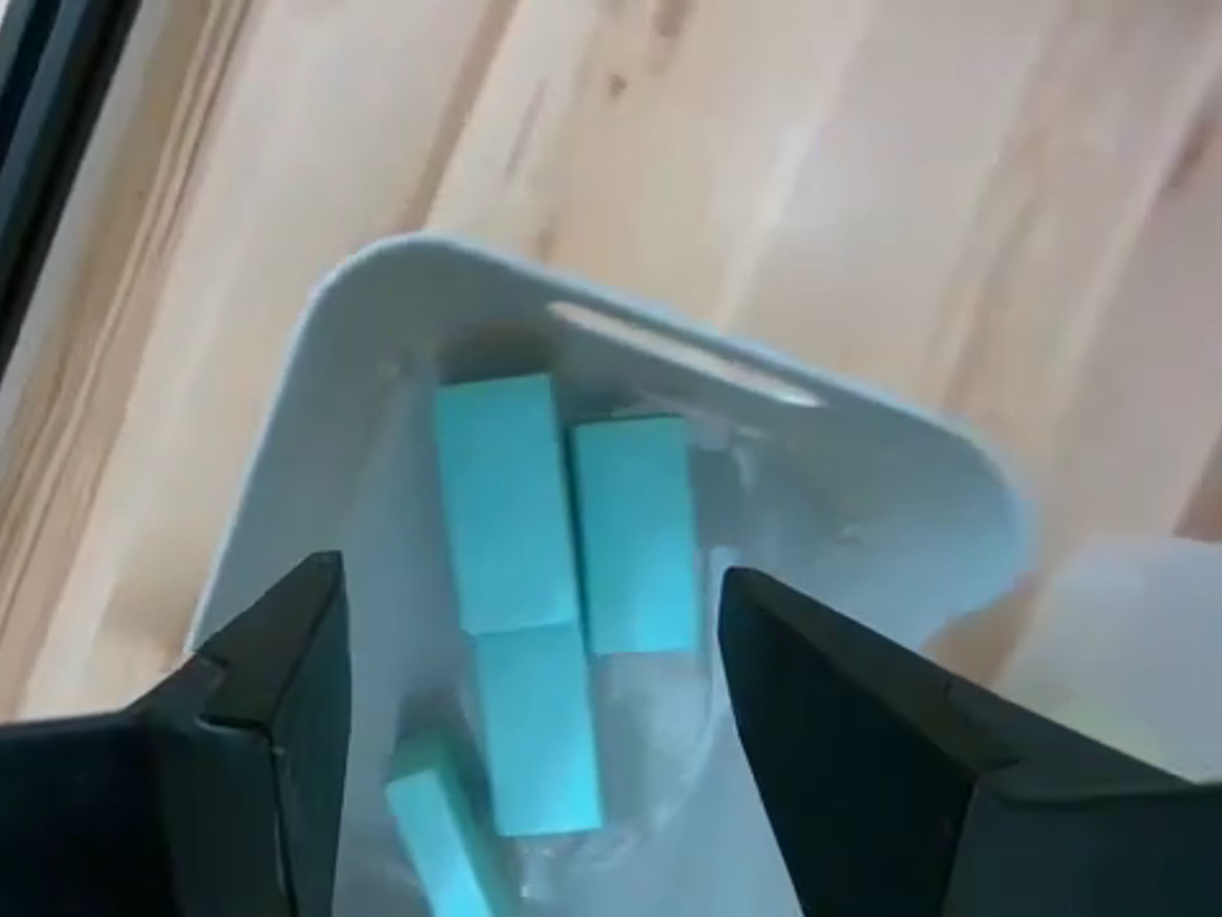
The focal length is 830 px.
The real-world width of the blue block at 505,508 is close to 3.0 cm.
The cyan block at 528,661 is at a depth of 21.5 cm.
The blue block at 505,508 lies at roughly 19.8 cm from the camera.
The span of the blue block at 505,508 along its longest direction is 6.0 cm.
